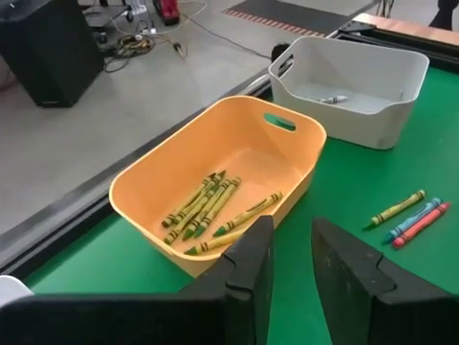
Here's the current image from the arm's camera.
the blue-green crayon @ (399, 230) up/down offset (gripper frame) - 4 inches down
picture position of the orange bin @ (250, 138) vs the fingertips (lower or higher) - Higher
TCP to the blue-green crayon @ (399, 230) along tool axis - 7 inches
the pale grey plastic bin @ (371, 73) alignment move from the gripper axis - 6 inches right, 2 inches up
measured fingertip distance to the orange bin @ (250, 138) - 12 inches
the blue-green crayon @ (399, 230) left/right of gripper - Right
